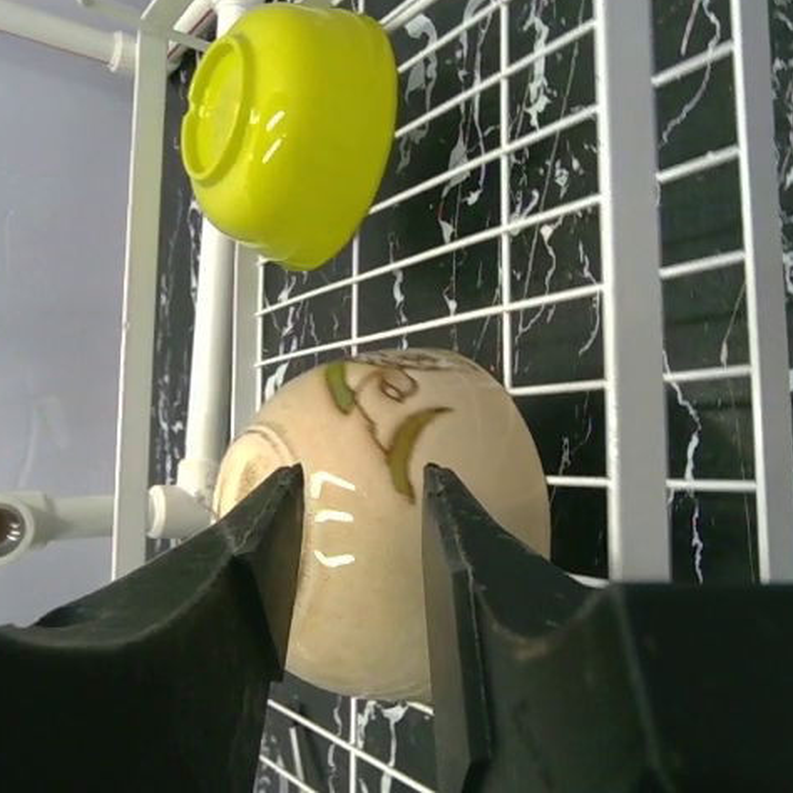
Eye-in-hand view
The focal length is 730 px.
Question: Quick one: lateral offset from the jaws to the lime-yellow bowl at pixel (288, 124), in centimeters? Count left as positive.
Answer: +3.0

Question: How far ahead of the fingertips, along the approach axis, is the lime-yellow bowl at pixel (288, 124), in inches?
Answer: 6.6

